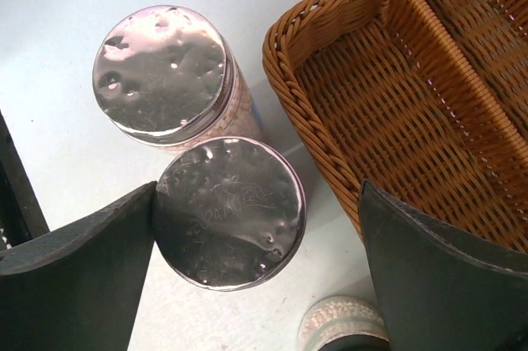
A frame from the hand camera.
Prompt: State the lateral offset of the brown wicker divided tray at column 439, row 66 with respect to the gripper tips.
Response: Lining my fingers up with the brown wicker divided tray at column 439, row 66 takes a sideways move of 12.0 centimetres to the right.

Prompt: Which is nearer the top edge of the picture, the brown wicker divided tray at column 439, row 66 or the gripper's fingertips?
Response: The brown wicker divided tray at column 439, row 66 is nearer the top of the picture than the gripper's fingertips.

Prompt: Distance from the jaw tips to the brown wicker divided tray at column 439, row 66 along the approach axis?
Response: Counting only the direction the gripper points, the brown wicker divided tray at column 439, row 66 is ahead of the jaw tips by 11.1 centimetres.

